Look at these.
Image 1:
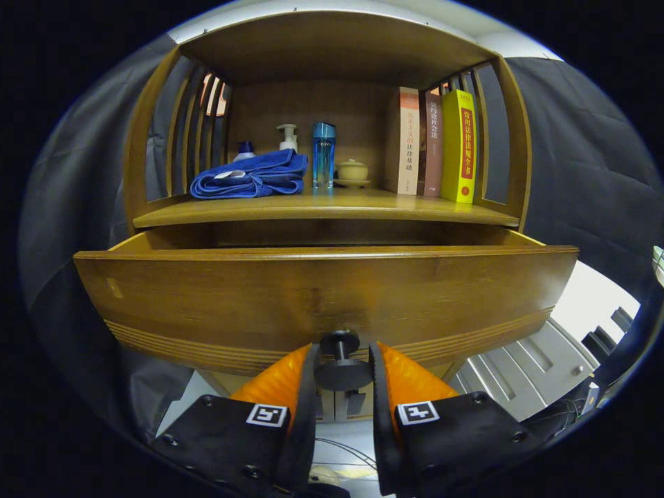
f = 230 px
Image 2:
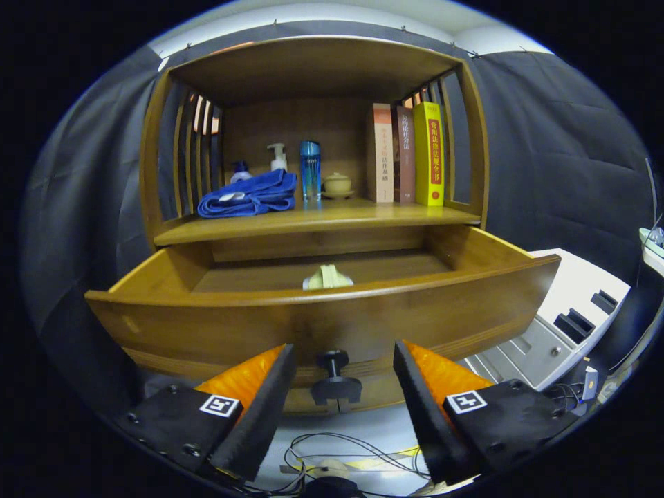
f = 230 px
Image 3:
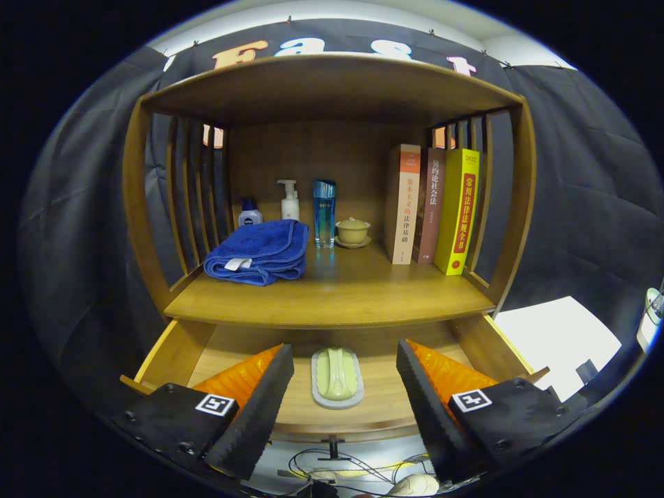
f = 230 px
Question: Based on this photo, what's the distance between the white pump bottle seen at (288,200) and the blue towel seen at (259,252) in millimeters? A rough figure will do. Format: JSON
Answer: {"estimate_mm": 206}

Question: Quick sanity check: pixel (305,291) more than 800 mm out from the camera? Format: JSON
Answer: {"estimate": false}

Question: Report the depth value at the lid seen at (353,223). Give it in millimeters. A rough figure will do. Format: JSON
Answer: {"estimate_mm": 532}

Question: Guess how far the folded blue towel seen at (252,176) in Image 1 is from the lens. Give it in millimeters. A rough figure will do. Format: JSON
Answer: {"estimate_mm": 300}

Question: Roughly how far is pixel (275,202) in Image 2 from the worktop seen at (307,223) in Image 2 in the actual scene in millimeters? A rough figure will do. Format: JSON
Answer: {"estimate_mm": 139}

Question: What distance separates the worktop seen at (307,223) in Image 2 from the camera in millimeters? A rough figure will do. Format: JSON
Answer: {"estimate_mm": 302}

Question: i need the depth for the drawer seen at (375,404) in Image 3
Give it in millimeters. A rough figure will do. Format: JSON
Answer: {"estimate_mm": 252}

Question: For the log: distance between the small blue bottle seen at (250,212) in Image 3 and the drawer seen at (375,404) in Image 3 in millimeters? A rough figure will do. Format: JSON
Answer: {"estimate_mm": 537}

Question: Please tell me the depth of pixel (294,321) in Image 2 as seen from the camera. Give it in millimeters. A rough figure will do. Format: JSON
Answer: {"estimate_mm": 151}

